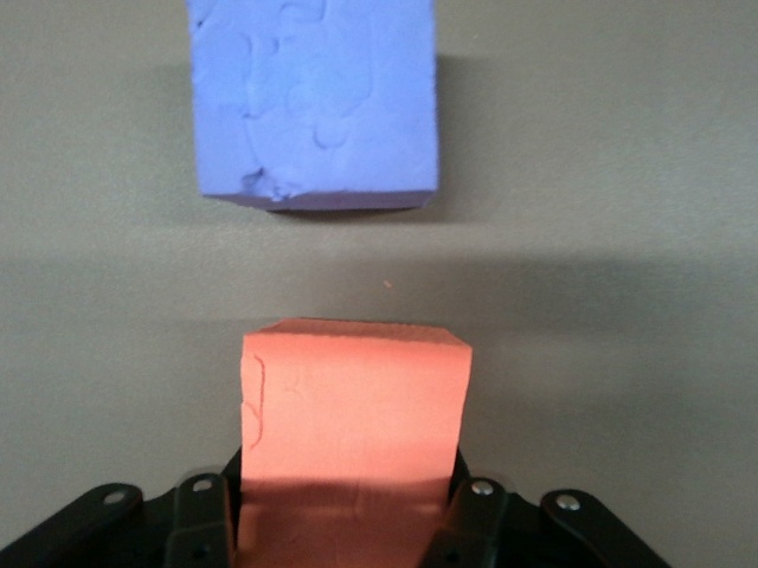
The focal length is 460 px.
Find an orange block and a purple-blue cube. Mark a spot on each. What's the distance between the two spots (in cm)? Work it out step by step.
Orange block: pixel (355, 397), depth ≈ 11.7 cm
Purple-blue cube: pixel (314, 101), depth ≈ 11.3 cm
Offset across the image ≈ 7.5 cm
Depth offset = 11.7 - 11.3 = 0.4 cm
Total distance = √(offset across the image² + depth offset²) = √(7.5² + 0.4²) = 7.5 cm
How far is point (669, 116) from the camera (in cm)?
16.7
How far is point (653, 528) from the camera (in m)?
0.184
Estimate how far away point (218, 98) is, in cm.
11.4
